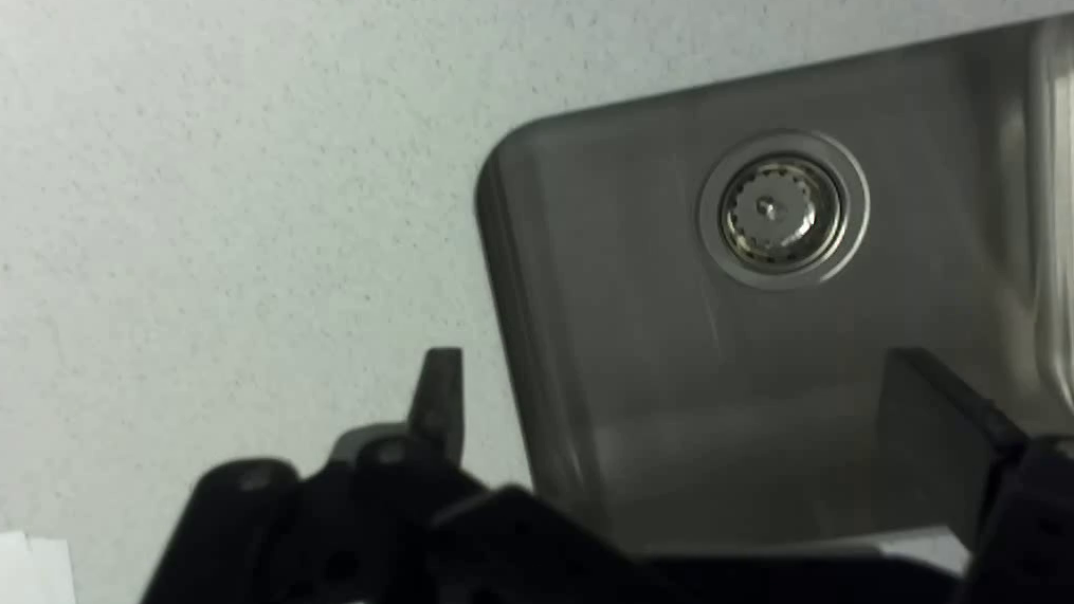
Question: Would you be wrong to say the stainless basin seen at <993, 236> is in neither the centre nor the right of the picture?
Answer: yes

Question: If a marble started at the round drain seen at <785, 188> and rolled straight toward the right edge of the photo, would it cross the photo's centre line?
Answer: no

